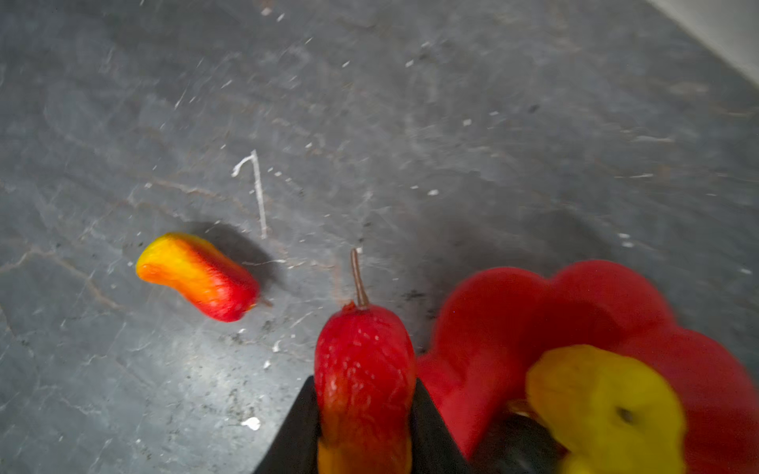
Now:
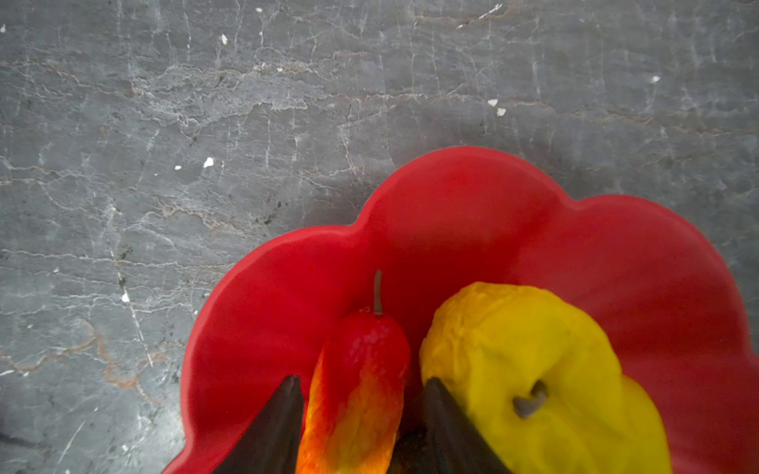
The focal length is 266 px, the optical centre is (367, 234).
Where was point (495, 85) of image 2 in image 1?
[631, 225]
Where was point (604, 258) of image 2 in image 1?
[682, 373]
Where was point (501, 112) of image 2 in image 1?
[627, 245]
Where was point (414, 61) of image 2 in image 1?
[580, 186]
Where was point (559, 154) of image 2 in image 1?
[659, 291]
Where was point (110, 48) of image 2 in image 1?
[401, 100]
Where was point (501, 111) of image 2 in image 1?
[628, 244]
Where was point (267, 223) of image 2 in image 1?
[455, 246]
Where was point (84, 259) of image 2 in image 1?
[343, 216]
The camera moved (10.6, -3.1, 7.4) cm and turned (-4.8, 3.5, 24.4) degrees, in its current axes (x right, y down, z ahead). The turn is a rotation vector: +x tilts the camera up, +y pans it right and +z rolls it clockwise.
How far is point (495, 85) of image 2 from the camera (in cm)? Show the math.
Match in image 1: (631, 225)
Lens distortion: small, but non-square pixels can throw off triangulation
Estimated depth: about 16.2 cm
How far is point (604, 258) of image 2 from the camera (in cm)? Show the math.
Match in image 1: (682, 373)
Lens distortion: small, but non-square pixels can throw off triangulation
Estimated depth: about 11.9 cm
